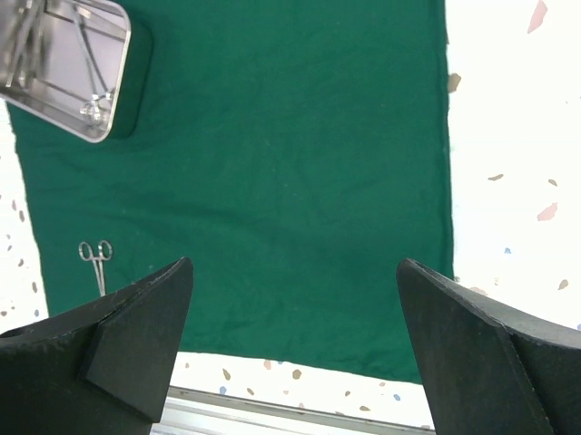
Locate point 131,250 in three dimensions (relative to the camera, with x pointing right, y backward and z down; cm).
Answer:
(-23.1, -49.4, 3.8)

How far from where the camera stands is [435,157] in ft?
1.114

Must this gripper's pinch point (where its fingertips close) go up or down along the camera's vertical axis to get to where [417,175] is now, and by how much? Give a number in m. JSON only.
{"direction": "up", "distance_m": 0.065}

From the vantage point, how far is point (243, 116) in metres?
0.404

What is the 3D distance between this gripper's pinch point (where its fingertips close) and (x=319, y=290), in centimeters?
26.0

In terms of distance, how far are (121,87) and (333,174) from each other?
279 mm

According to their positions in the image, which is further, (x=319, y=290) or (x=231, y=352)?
(x=231, y=352)

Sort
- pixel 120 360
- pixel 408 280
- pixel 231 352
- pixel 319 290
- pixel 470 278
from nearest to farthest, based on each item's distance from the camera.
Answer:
pixel 120 360 → pixel 408 280 → pixel 470 278 → pixel 319 290 → pixel 231 352

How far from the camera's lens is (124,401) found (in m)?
0.091

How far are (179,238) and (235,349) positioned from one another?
0.522ft

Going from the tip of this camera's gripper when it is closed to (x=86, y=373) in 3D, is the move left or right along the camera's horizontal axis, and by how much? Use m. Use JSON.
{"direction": "left", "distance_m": 0.043}

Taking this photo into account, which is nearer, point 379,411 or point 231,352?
point 379,411

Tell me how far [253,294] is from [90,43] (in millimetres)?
393

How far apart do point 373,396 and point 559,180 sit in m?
0.291

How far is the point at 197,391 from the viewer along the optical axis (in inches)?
19.51

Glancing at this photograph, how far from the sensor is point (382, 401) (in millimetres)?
400

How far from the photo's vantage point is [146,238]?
480 millimetres

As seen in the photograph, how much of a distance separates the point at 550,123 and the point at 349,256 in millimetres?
219

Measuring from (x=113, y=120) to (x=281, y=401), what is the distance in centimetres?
40.7

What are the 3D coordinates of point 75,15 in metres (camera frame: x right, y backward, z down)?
(-0.293, -0.466, -0.274)

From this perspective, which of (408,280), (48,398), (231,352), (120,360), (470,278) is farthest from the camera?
(231,352)

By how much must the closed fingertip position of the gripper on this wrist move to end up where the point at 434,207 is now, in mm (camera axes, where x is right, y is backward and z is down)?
(134, -197, -33)

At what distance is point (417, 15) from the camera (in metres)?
0.327

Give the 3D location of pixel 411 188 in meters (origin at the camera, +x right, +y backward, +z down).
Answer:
(0.112, -0.352, -0.034)

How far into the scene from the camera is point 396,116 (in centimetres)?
34.7

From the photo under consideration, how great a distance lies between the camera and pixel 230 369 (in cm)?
46.9

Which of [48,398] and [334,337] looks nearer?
[48,398]
